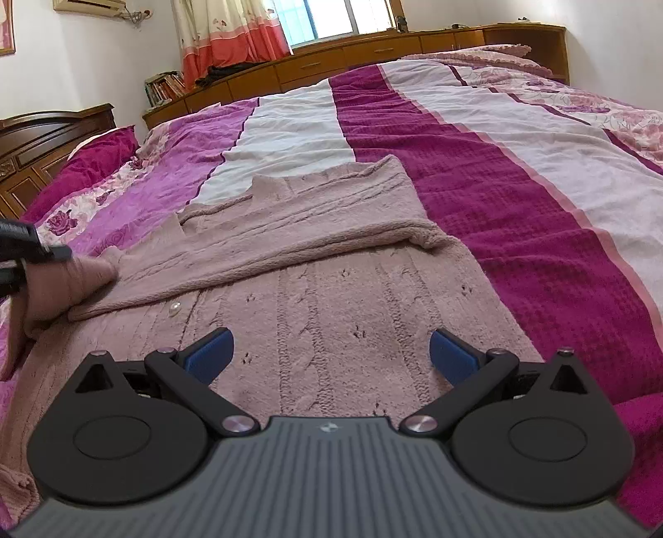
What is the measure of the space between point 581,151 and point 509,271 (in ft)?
0.90

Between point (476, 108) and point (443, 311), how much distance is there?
51.5cm

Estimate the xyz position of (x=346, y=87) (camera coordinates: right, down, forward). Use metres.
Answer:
(0.052, -0.577, 0.940)

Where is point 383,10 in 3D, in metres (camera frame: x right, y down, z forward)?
(0.487, -2.339, 2.196)

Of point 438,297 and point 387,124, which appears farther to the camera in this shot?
point 387,124

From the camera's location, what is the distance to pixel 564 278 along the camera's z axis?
0.16 m

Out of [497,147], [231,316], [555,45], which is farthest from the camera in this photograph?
[555,45]

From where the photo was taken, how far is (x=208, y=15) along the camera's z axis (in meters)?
1.87

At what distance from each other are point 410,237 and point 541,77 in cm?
104.1

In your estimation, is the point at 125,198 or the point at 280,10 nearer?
the point at 125,198

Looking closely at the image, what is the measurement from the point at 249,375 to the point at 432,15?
3.19 meters

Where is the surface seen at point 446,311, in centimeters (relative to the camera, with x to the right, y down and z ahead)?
(6.7, 3.1, 16.9)

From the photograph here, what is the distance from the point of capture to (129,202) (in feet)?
2.12

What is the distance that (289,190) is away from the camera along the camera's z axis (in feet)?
1.23

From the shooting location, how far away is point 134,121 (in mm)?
1996

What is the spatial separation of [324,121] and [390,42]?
6.462 ft

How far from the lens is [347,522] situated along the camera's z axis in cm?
3.3

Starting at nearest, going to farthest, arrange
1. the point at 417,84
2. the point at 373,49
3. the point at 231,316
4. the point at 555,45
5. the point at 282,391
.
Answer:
1. the point at 282,391
2. the point at 231,316
3. the point at 417,84
4. the point at 555,45
5. the point at 373,49

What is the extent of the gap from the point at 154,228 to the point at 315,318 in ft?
1.27

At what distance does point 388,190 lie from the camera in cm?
30.1

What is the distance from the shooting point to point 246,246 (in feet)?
0.94

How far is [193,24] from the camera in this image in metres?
1.92

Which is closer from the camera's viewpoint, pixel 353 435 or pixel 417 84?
pixel 353 435
